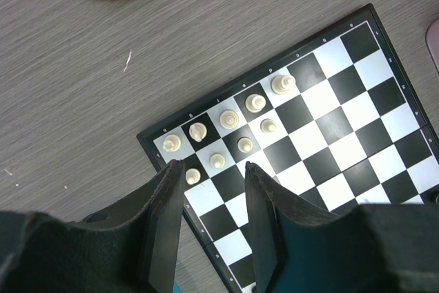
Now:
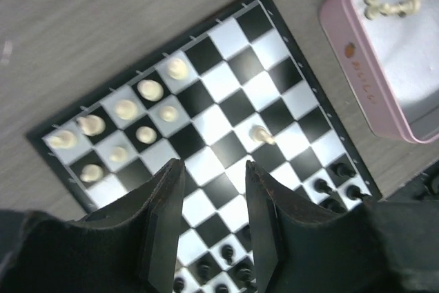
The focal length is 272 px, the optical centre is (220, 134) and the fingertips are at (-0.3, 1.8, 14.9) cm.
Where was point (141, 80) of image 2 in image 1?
[245, 92]
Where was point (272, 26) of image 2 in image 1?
[378, 47]
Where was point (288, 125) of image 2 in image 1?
[385, 147]
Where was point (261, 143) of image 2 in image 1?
[354, 163]
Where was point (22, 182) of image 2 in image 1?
[128, 177]
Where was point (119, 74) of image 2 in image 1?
[224, 86]
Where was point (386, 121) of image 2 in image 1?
out of view
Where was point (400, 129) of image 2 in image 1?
out of view
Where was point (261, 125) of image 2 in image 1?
[356, 145]
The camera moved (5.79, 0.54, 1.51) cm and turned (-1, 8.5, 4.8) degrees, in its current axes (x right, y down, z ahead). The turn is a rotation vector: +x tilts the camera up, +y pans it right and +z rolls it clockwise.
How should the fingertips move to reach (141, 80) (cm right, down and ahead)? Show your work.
Match in image 1: (245, 92)
Lens distortion: small
With the camera's turn undone = (245, 92) rotated by (1, -8.5, -4.8) degrees = (201, 87)
Disparity in x = 201 − 141 = 60 px
Pixels from centre = 201 − 220 = -19 px
Depth = (focal length × move right − pixels from centre × move ahead) / disparity = (272 × 5.79 − (-19) × 1.51) / 60 = (1574.88 − (-28.69)) / 60 = 1603.57 / 60 = 26.7 cm
Right of the camera = (x − centre x) × depth / focal length = (141 − 220) × 26.7 / 272 = -7.8 cm
Down from the camera = (y − centre y) × depth / focal length = (80 − 134) × 26.7 / 272 = -5.3 cm
From the fingertips = (right, down, depth) − fingertips = (-7.8, -5.3, 26.7) − (-0.3, 1.8, 14.9) = (-7.5, -7.1, 11.8) cm
Between the fingers? no
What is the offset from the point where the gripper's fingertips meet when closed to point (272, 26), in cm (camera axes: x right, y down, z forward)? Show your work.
Match in image 1: (378, 47)
Lens distortion: small
With the camera's turn undone = (378, 47) rotated by (1, -8.5, -4.8) degrees = (321, 37)
Disparity in x = 321 − 272 = 49 px
Pixels from centre = 321 − 220 = 101 px
Depth = (focal length × move right − pixels from centre × move ahead) / disparity = (272 × 5.79 − 101 × 1.51) / 49 = (1574.88 − 152.51) / 49 = 1422.37 / 49 = 29.0 cm
Right of the camera ≈ 5.7 cm
Down from the camera ≈ -11.6 cm
From the fingertips = (right, down, depth) − fingertips = (5.7, -11.6, 29.0) − (-0.3, 1.8, 14.9) = (6.0, -13.4, 14.1) cm
Between the fingers? no
